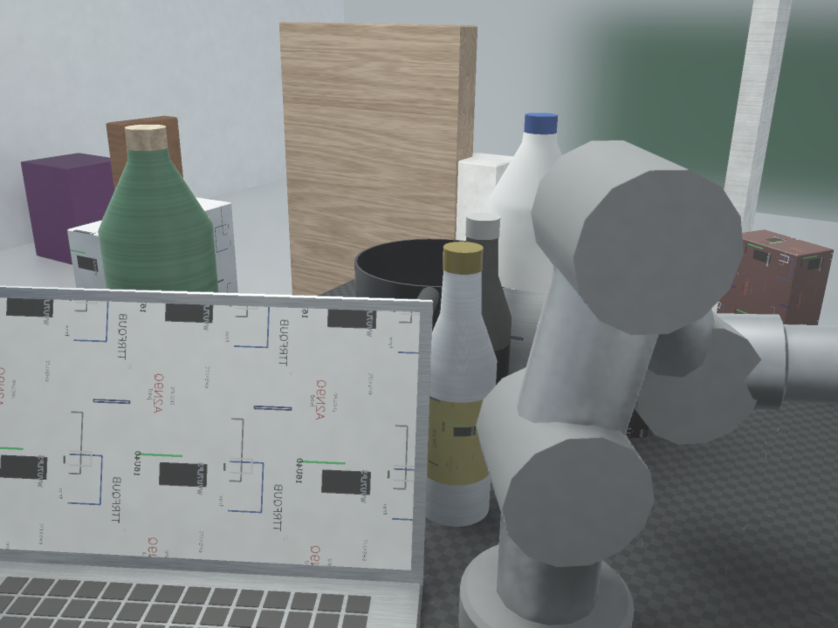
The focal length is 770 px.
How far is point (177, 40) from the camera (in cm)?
453.1
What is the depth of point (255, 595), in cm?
54.0
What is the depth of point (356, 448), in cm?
55.8
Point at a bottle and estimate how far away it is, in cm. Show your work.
Location: (459, 393)
Endpoints: (458, 526), (468, 243)
Size in pixels = sqrt((468 - 458)^2 + (526 - 243)^2) = 283 px
Actual size: about 23.5 cm
Distance from the camera = focal length * actual size / size in pixels = 770 * 23.5 / 283 = 63.9 cm
